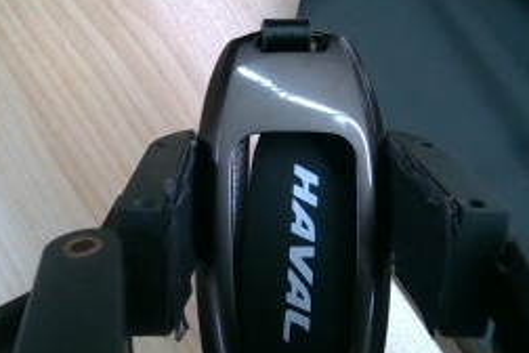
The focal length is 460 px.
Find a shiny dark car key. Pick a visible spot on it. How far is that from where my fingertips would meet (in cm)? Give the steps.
Where the fingertips would meet: at (287, 167), depth ≈ 11.2 cm
Shiny dark car key: at (292, 276), depth ≈ 8.5 cm
Ahead = object depth - fingertip depth = 8.5 - 11.2 = -2.7 cm
Right of the fingertips ≈ -0.1 cm
Down from the fingertips ≈ 1.9 cm
Distance = √(ahead² + right² + down²) = √((-2.7)² + (-0.1)² + 1.9²) = 3.3 cm
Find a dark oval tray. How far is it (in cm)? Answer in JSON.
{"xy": [521, 72], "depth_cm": 23.8}
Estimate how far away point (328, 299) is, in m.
0.09
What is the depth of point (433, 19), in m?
0.24
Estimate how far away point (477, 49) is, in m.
0.24
